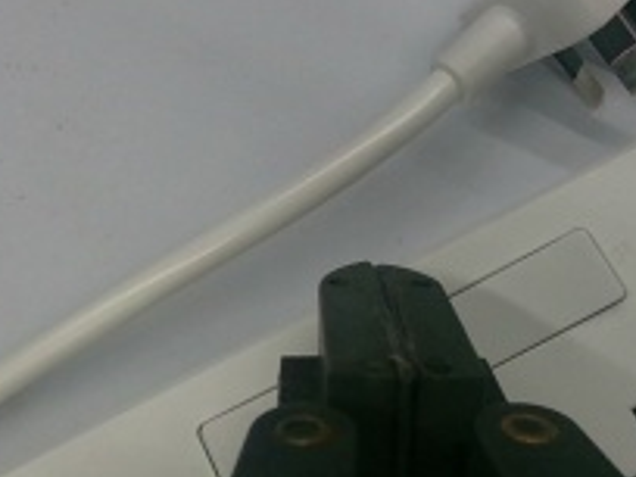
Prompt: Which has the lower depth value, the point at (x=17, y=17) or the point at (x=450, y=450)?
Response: point at (x=450, y=450)

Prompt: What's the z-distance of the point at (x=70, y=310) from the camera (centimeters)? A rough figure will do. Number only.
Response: 15

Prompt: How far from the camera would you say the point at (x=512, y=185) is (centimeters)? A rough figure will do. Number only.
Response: 14

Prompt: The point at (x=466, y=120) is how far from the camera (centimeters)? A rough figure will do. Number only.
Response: 15

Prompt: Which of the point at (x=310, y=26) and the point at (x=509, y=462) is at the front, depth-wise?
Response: point at (x=509, y=462)

